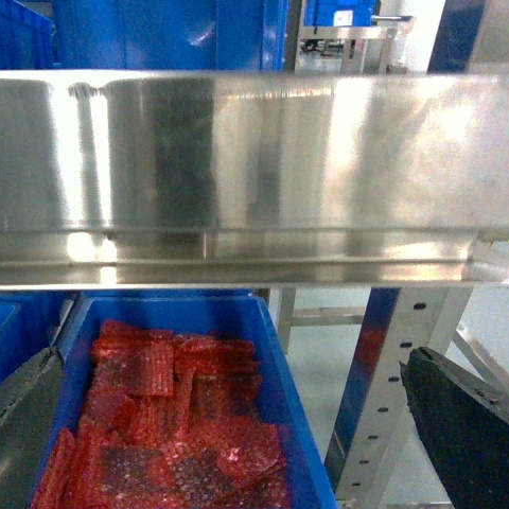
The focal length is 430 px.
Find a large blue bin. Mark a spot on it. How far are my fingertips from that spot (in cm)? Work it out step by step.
Where the fingertips would meet: at (230, 359), depth ≈ 10.1 cm
Large blue bin: at (89, 36), depth ≈ 59.6 cm
Forward = object depth − fingertip depth = 59.6 − 10.1 = 49.5 cm
Right of the fingertips ≈ -15.4 cm
Down from the fingertips ≈ -34.2 cm
Straight-line distance = √(forward² + right² + down²) = √(49.5² + (-15.4)² + (-34.2)²) = 62.1 cm
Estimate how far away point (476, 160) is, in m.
0.199
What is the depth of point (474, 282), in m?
0.234
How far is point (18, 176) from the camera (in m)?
0.205
